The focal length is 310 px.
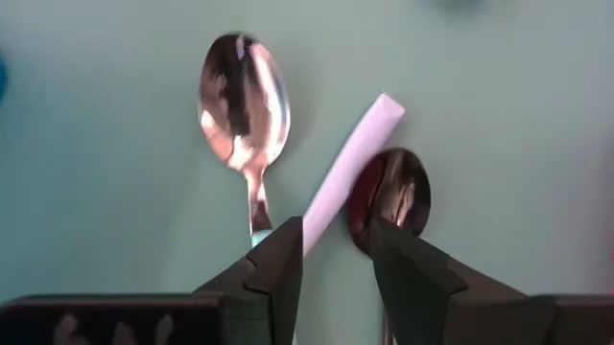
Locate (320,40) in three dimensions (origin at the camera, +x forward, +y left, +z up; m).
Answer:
(0.148, -0.005, 0.065)

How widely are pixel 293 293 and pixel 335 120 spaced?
9.0cm

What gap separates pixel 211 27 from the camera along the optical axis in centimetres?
14.3

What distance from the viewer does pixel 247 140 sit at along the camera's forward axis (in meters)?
0.137

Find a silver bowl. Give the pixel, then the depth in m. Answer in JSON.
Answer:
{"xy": [245, 96], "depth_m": 0.134}

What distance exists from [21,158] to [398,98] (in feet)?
0.561

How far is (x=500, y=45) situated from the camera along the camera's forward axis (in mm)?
158

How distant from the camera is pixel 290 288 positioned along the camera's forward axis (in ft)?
0.251

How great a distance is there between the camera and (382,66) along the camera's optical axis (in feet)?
0.496

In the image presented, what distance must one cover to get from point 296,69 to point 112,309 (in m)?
0.130

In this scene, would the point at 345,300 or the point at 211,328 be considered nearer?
the point at 211,328

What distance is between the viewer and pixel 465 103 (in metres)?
0.155

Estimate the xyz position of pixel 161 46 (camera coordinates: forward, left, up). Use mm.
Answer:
(141, 68, 59)

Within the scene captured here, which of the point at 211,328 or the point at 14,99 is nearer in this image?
the point at 211,328

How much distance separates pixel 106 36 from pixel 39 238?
3.66 inches

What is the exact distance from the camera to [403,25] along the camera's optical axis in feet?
0.501

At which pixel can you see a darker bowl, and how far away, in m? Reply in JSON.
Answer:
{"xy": [389, 195], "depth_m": 0.136}

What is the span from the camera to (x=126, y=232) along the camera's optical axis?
0.136 metres
